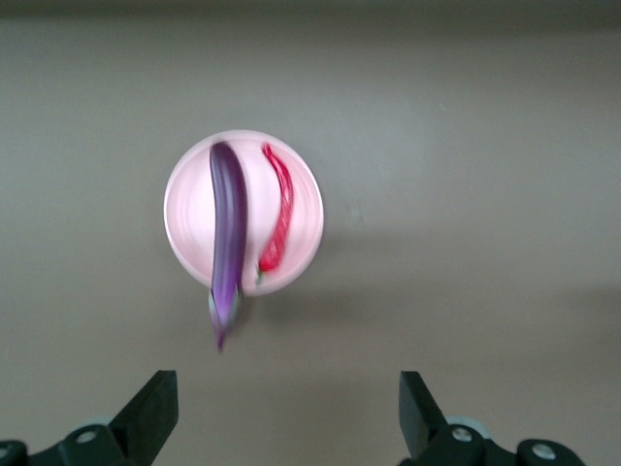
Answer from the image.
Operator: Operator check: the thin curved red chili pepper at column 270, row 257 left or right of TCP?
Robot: left
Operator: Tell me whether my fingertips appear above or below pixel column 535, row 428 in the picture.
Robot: above
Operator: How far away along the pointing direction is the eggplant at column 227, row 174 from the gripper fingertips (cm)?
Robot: 28.8
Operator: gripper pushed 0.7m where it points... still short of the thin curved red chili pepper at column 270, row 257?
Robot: no
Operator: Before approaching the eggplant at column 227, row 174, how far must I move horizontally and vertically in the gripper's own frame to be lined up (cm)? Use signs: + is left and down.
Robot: 9.1, -11.1
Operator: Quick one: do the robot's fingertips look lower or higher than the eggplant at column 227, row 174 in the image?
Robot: lower
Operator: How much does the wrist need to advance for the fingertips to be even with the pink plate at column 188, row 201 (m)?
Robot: 0.323
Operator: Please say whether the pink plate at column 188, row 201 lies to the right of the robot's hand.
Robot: no
